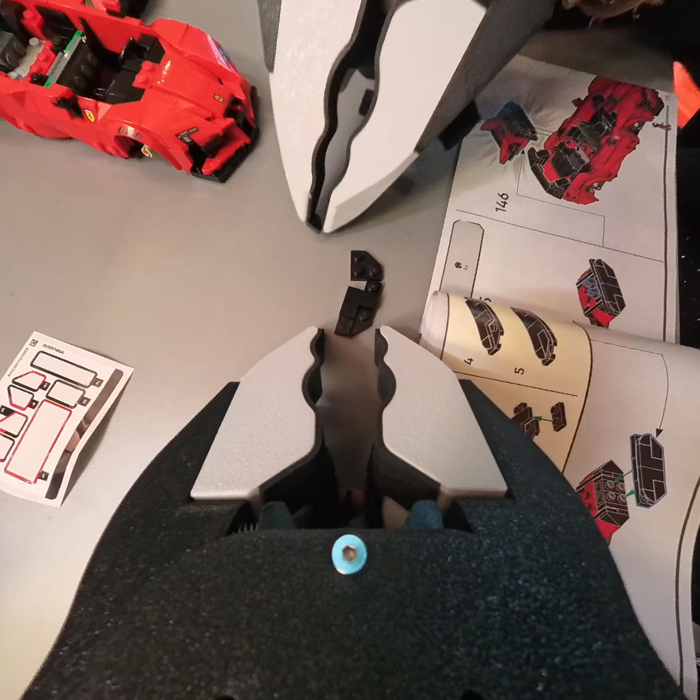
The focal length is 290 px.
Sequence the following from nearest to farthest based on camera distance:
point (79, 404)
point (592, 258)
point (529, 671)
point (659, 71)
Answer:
point (529, 671), point (79, 404), point (592, 258), point (659, 71)

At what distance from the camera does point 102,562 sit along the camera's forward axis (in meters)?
0.053

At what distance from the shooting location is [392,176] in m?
0.125

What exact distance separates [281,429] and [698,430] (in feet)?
0.544

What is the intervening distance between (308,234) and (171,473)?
12.9 centimetres

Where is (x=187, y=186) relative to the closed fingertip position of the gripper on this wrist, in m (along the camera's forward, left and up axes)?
(0.017, 0.089, 0.081)

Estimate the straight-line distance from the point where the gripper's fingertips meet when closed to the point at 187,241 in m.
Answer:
0.098

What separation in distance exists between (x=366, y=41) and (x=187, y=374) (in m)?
0.157

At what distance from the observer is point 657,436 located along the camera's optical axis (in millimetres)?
121

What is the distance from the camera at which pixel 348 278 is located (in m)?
0.154

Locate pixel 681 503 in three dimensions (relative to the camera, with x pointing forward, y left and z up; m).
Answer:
(0.123, -0.139, -0.064)

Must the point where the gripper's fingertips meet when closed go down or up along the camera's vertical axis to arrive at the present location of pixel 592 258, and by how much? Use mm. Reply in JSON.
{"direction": "up", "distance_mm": 40}

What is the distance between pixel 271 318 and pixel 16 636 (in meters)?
0.164

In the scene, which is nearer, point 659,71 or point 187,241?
point 187,241

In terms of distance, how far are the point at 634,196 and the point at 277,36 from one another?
0.199m

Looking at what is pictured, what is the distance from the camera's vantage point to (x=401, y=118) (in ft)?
0.363

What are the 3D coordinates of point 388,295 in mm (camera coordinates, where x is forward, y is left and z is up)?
(152, -20, 28)

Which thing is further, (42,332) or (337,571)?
(42,332)

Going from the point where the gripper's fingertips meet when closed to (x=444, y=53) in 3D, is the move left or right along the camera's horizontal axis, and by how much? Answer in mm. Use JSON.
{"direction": "right", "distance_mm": 32}

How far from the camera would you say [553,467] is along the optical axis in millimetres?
67

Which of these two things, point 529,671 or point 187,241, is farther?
point 187,241

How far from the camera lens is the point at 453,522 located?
0.210ft

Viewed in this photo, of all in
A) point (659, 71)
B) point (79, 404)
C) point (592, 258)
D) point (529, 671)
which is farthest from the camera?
point (659, 71)

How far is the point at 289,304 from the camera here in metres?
0.150

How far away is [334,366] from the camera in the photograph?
5.67 inches

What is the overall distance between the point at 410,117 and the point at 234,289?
0.107m

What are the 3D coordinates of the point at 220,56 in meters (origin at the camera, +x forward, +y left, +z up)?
(0.149, 0.066, 0.149)
